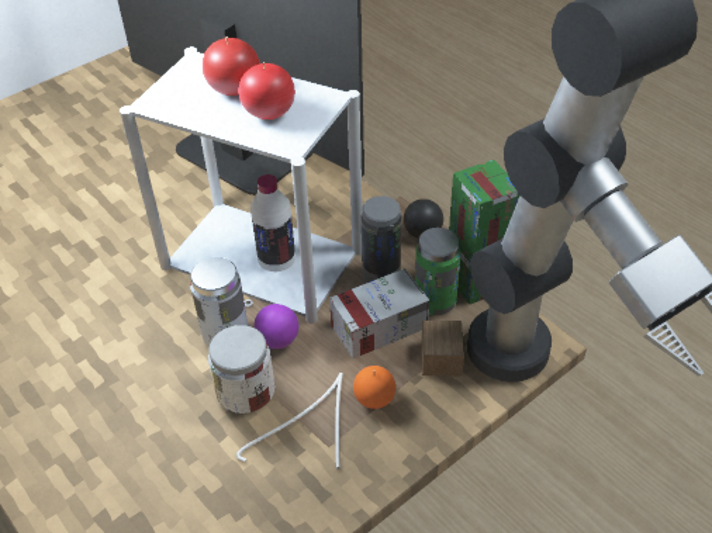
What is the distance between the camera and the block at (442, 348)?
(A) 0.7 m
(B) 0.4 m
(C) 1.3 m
C
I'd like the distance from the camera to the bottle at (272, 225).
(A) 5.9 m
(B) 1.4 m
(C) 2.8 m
B
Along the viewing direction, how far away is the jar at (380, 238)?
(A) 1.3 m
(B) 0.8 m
A
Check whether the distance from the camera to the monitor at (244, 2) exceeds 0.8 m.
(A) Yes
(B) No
A
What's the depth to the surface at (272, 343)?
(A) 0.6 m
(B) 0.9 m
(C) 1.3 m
C
